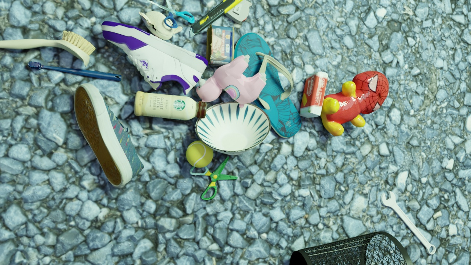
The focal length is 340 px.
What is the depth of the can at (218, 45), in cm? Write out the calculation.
Edges: (219, 26), (219, 65)
Physical size across the line of sight ≈ 9.8 cm
Size in pixels = 65 - 26 = 39 px
Depth = focal length * physical size / size in pixels = 340 * 9.8 / 39 = 85.4 cm
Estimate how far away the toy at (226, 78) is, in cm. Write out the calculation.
Edges: (200, 98), (249, 56)
Physical size across the line of sight ≈ 15.5 cm
Size in pixels = sqrt((249 - 200)^2 + (98 - 56)^2) = 65 px
Depth = focal length * physical size / size in pixels = 340 * 15.5 / 65 = 81.1 cm
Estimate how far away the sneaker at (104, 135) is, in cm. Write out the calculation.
Edges: (78, 86), (131, 179)
Physical size across the line of sight ≈ 23.9 cm
Size in pixels = sqrt((131 - 78)^2 + (179 - 86)^2) = 107 px
Depth = focal length * physical size / size in pixels = 340 * 23.9 / 107 = 75.9 cm
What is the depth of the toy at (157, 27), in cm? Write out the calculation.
Edges: (138, 12), (172, 36)
Physical size across the line of sight ≈ 9.4 cm
Size in pixels = sqrt((172 - 138)^2 + (36 - 12)^2) = 42 px
Depth = focal length * physical size / size in pixels = 340 * 9.4 / 42 = 76.1 cm
